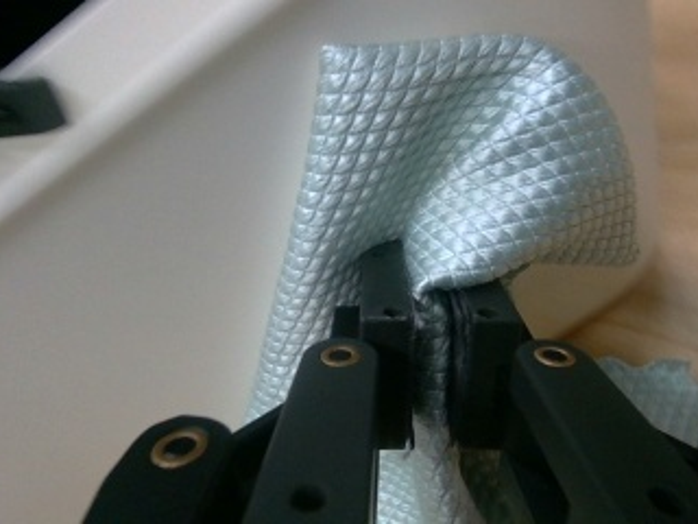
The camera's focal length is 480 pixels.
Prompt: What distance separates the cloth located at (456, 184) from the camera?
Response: 90 mm

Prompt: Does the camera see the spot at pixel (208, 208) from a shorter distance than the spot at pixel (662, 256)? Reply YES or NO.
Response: YES

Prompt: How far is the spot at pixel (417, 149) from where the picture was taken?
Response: 86 mm

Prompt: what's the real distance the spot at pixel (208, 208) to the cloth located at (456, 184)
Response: 48 mm

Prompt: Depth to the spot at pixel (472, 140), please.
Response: 87 mm

